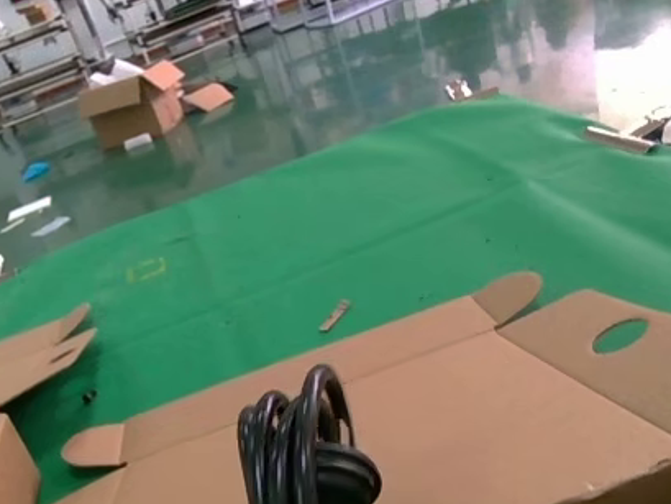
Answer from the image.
I want to know how far the spot at pixel <109, 501> is from the camera.
(A) 317 mm (B) 634 mm
Answer: (A)
Depth estimate for the spot at pixel <535, 191>, please.
(A) 532 mm (B) 181 mm (C) 105 mm (D) 310 mm
Answer: (A)
Less than 200 mm from the camera: is that where the spot at pixel <327, 296> is?
(A) No (B) Yes
Answer: (A)
How far away does the spot at pixel <17, 220> sit from the point where this was shot?
(A) 3481 mm (B) 4938 mm
Answer: (A)
Taking depth into account, what's the distance between the spot at pixel <356, 329> and the spot at pixel <109, 501>?
(A) 190 mm (B) 399 mm (C) 275 mm (D) 579 mm
Answer: (A)
